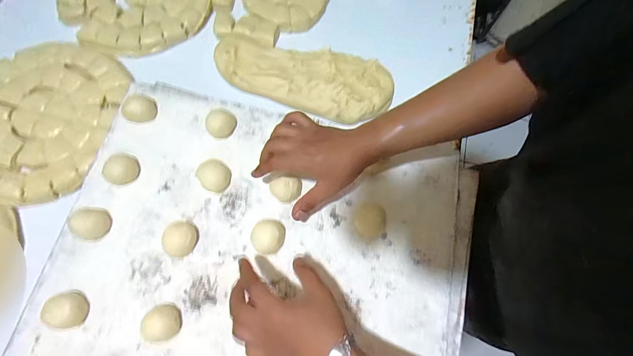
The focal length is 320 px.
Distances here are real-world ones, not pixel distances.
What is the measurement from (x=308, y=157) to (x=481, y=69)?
0.757ft

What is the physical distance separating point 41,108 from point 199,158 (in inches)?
13.64

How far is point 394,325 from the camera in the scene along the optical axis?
1.504ft

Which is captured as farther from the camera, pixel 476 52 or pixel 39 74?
pixel 476 52

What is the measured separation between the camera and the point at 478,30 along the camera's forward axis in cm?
184.5

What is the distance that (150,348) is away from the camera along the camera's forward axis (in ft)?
1.427

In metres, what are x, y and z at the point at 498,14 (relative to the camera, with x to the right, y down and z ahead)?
(0.962, -0.866, 1.715)

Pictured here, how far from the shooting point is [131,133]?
53.4cm

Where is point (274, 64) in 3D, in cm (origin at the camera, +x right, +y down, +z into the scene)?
(-8.3, -22.7, 64.8)

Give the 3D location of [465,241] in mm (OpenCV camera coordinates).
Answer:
(232, 100, 508)

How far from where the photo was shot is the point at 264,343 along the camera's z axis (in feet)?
1.146

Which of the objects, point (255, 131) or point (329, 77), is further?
point (329, 77)

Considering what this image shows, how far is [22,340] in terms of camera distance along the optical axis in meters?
0.437

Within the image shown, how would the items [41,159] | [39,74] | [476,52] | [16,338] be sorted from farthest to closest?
[476,52] > [39,74] > [41,159] > [16,338]

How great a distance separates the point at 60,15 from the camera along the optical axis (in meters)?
0.666

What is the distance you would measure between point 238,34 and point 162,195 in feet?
1.236

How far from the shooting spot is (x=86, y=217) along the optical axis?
0.469 m

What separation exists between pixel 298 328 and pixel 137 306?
0.258 meters

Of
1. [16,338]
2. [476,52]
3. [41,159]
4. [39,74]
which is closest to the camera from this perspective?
[16,338]

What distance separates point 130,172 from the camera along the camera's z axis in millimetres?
506

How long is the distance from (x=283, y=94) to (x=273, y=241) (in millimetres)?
297

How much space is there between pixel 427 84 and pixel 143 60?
777 mm

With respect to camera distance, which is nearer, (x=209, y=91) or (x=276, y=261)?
(x=276, y=261)
